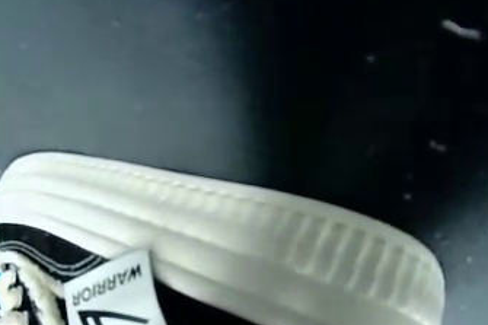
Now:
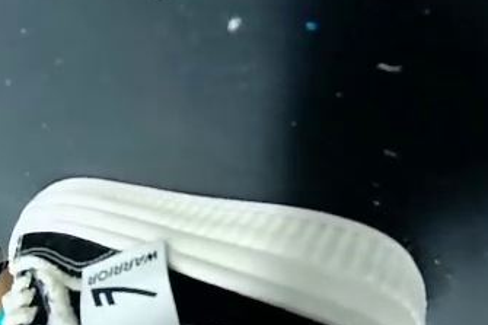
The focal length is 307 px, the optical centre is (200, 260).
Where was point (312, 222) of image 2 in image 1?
[324, 222]
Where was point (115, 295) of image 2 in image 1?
[104, 320]
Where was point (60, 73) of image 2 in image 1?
out of view
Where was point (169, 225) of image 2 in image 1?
[154, 221]
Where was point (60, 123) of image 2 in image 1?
[5, 109]
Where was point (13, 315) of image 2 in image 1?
[6, 322]
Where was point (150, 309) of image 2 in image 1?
out of view
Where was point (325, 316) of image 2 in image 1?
out of view
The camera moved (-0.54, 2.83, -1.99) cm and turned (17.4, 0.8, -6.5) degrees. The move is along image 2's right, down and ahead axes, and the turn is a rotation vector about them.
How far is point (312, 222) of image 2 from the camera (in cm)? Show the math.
In image 1: (324, 222)
Lens distortion: too large to triangulate
Estimated depth ≈ 9.2 cm
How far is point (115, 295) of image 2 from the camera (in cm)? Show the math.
In image 1: (104, 320)
Lens distortion: too large to triangulate
Estimated depth ≈ 9.9 cm
